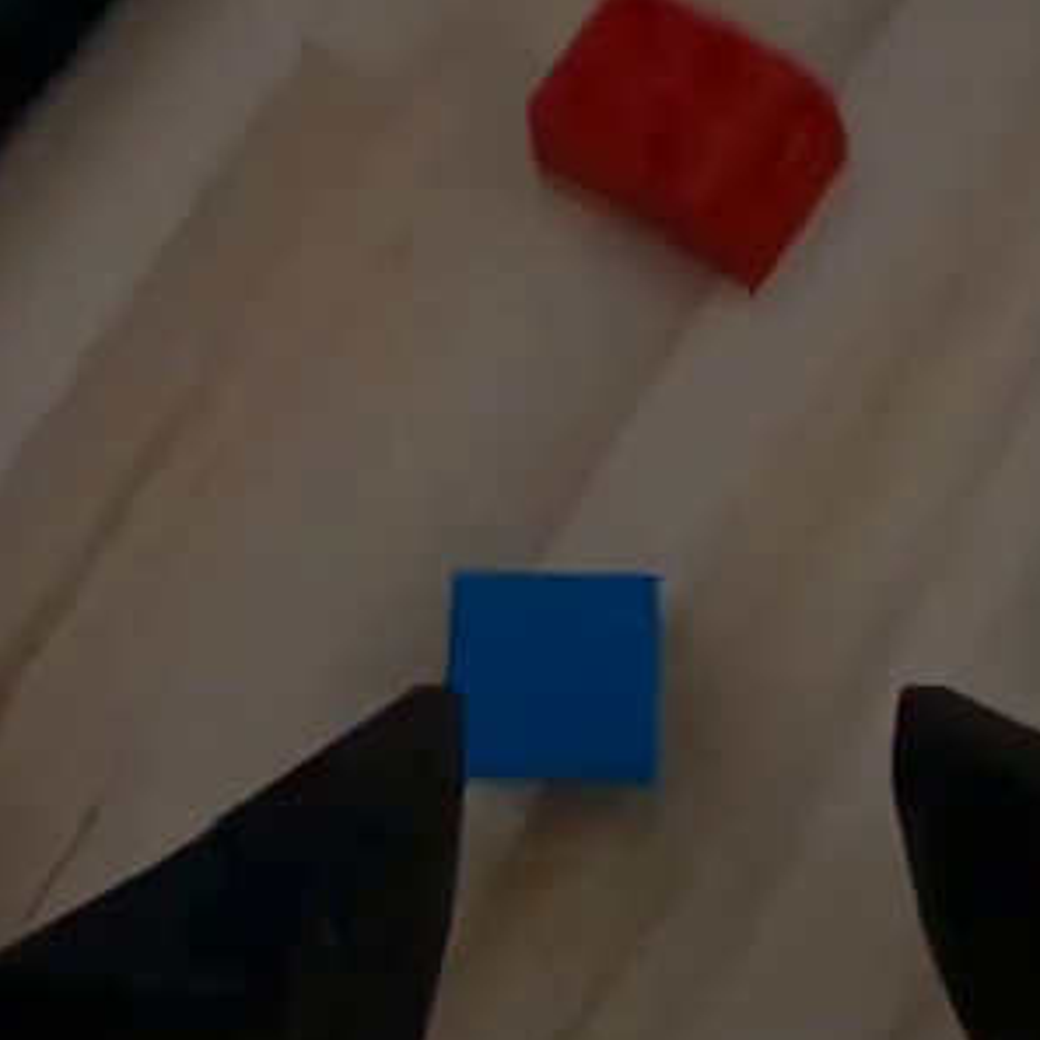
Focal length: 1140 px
Input: If the image is covered over from the top downward, is the red block @ (688,120) hidden before the small blue cube @ (555,674)?
Output: yes
Input: In standard image coordinates, where y grows downward, which of the red block @ (688,120) or the small blue cube @ (555,674) has the smaller y value?
Output: the red block
